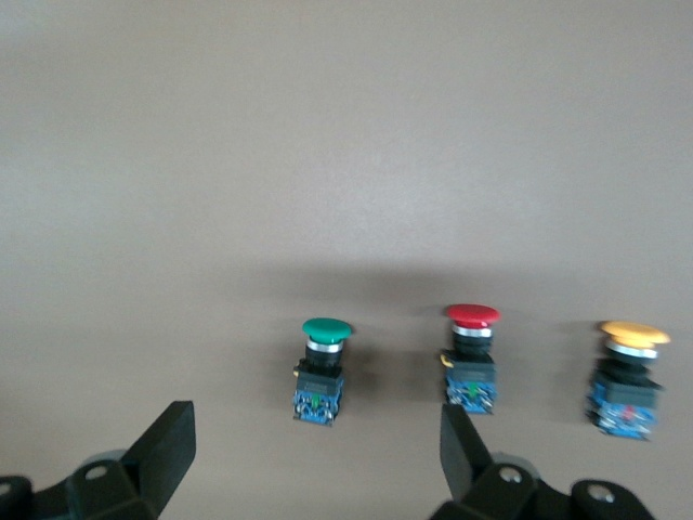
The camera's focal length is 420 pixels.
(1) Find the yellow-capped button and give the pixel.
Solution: (627,378)
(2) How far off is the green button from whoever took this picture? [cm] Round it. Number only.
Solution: 33
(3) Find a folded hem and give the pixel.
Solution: Not in this picture.
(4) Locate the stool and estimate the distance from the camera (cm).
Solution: Stool not visible.
